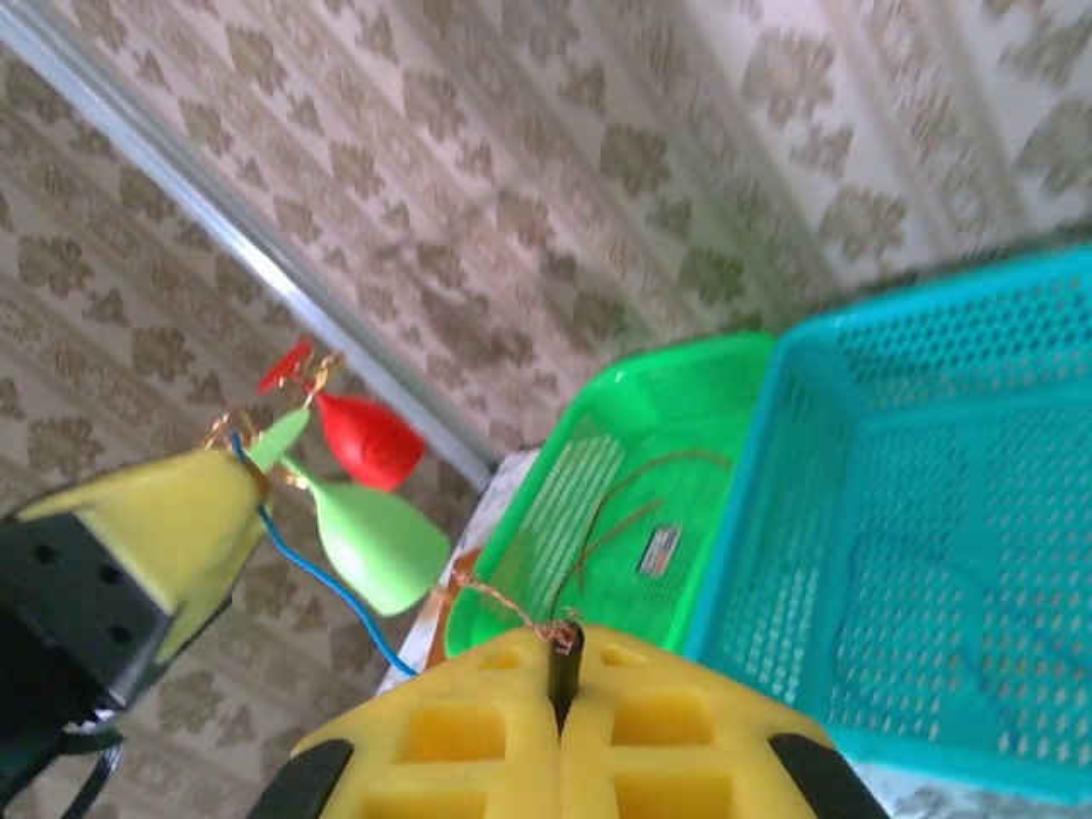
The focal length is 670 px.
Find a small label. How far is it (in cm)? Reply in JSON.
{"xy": [666, 536], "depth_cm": 65.3}
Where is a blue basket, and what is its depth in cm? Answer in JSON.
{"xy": [896, 587], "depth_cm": 47.2}
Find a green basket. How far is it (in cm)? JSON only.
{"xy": [623, 490], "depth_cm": 74.6}
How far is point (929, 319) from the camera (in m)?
0.514
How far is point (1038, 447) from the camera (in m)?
0.476
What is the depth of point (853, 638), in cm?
46.6
